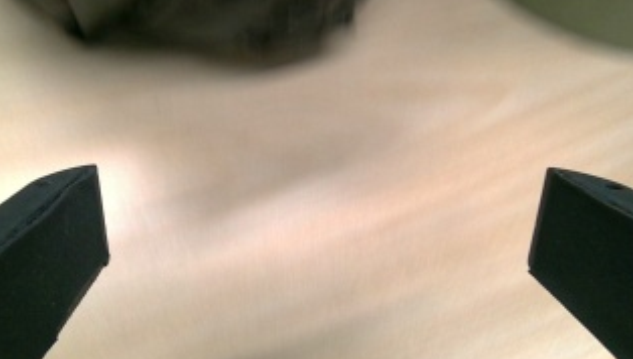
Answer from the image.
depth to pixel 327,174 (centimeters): 16.6
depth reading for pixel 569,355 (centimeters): 14.9
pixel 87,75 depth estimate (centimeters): 17.0
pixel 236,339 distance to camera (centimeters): 13.6
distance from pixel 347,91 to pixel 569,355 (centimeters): 12.1
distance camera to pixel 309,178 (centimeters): 16.4
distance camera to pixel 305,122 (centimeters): 17.5
